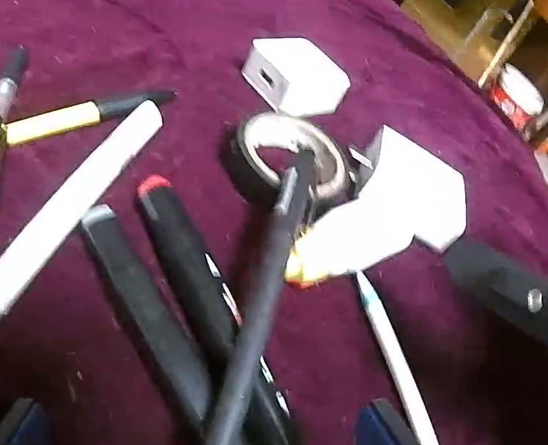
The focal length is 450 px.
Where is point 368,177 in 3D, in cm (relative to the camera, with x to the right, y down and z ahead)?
(4.7, -2.3, 22.0)

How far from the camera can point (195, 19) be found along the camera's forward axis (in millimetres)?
290

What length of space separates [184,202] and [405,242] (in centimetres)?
10.2

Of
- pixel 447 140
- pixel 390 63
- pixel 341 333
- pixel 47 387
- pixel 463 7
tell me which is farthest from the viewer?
pixel 463 7

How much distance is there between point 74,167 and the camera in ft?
0.578

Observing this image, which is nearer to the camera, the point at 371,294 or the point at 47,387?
the point at 47,387

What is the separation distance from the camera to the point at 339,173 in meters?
0.216

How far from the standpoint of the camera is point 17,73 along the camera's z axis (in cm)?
18.6

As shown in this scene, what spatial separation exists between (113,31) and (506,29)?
2.165m

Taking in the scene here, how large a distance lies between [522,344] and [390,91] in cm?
20.6

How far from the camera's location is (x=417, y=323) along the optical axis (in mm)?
203

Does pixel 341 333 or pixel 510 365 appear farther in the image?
pixel 510 365

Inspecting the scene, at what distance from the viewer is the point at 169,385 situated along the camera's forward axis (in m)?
0.134

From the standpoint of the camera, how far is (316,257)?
18.0 cm

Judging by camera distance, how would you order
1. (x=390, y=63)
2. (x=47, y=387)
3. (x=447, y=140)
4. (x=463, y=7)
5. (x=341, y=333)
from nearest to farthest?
(x=47, y=387) < (x=341, y=333) < (x=447, y=140) < (x=390, y=63) < (x=463, y=7)

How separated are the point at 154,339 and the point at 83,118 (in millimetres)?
112

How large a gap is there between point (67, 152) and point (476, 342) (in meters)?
0.219

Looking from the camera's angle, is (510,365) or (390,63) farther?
(390,63)

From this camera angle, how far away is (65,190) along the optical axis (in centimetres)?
15.4

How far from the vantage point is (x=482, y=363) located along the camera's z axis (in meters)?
0.207

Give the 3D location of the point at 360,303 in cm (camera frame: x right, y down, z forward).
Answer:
(3.9, 3.5, 19.5)

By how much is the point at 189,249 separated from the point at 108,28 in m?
0.176

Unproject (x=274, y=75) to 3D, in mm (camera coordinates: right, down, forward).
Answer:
(2, -84, 248)
